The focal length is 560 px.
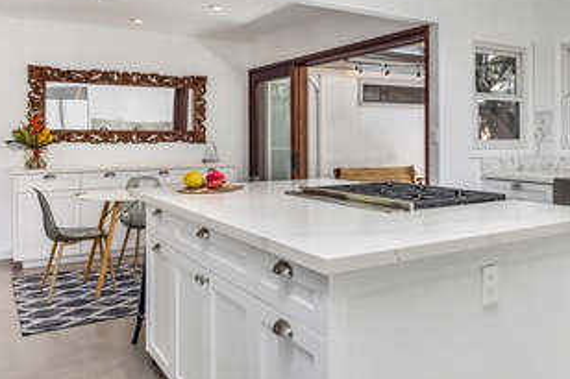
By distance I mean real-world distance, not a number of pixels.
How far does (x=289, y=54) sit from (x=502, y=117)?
8.37ft

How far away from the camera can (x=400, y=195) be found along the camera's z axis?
2324 mm

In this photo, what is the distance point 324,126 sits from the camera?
762 cm

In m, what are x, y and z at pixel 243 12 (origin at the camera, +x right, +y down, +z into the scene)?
(-0.37, -1.66, 5.20)

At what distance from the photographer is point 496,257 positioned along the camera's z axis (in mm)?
1648

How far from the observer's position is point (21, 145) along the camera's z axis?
230 inches

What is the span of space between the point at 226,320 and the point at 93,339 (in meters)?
1.84

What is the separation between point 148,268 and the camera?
3.07 m

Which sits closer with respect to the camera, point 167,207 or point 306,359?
point 306,359

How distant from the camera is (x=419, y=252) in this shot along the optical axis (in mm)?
1431

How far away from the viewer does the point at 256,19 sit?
18.0 ft

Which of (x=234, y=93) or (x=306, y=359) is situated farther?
(x=234, y=93)

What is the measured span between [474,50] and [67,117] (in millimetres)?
4266

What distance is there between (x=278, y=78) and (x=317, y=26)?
1184mm

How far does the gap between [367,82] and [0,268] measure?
480cm

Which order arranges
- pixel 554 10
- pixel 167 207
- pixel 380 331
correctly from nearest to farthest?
pixel 380 331, pixel 167 207, pixel 554 10

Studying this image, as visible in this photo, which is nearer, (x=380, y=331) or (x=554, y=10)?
(x=380, y=331)

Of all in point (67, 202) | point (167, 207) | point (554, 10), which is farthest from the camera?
point (67, 202)

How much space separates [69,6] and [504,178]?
4053mm

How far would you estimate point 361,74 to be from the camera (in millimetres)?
7750

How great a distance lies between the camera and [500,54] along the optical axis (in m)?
4.18

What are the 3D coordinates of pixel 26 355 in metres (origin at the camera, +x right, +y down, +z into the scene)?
(-1.35, 0.88, 3.41)

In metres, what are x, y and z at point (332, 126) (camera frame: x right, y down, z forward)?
(0.67, -0.87, 7.65)
